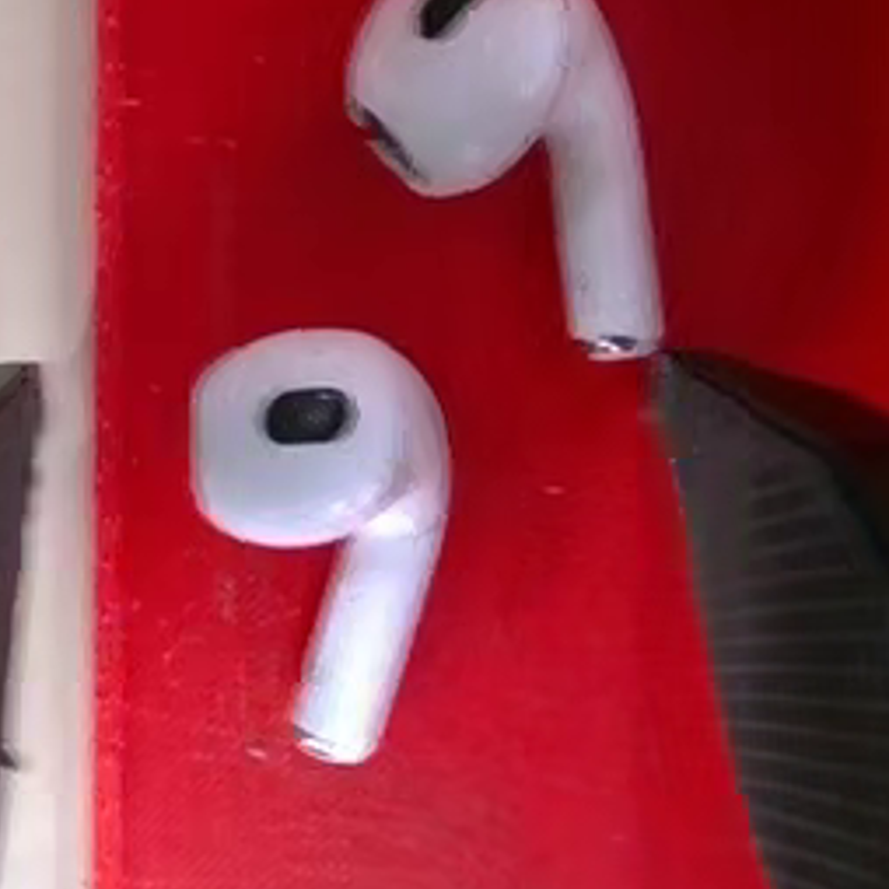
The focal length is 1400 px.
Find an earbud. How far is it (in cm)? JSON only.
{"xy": [320, 446], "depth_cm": 10.1}
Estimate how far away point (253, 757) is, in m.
0.112
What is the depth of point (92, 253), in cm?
11.0
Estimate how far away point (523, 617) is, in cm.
11.1
